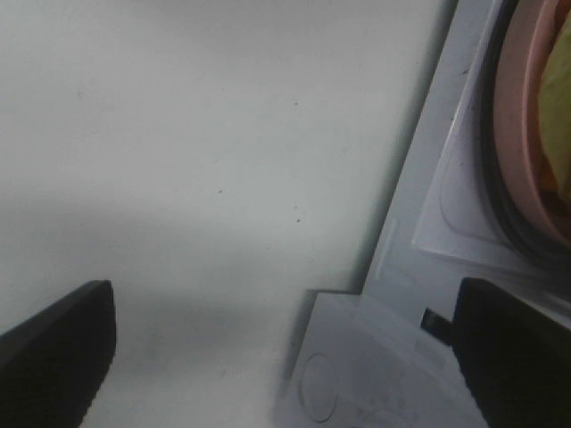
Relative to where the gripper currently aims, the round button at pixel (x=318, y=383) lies 21 mm right and 125 mm down.
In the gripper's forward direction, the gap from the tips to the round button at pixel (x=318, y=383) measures 106 mm.
